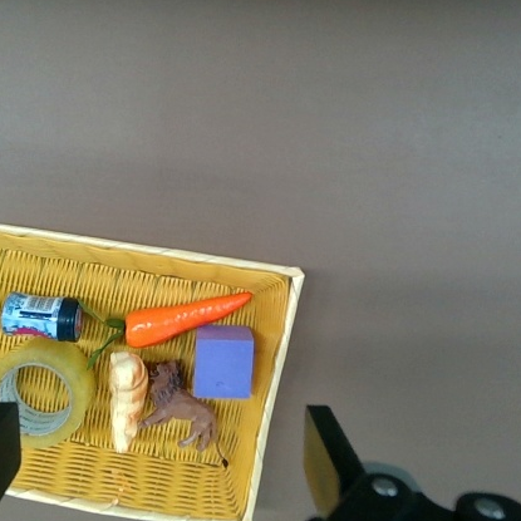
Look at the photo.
1. Figure out the three-component gripper-frame offset to the tape at pixel (43, 428). (Unit: mm)
For the jaws to reach the tape at pixel (43, 428), they need to travel 158 mm to the left, 192 mm down and 353 mm forward.
2. Quick one: fingertip distance to the toy carrot in mm?
Measured from the fingertips, the toy carrot is 361 mm away.
3. What is the projected distance from the fingertips to the purple block along the approach direction in mm?
Along the gripper's pointing direction, the purple block lies ahead of the fingertips by 322 mm.
4. How far left or right of the fingertips is the purple block in mm?
The lateral move that lines the hand up with the purple block is 41 mm to the right.
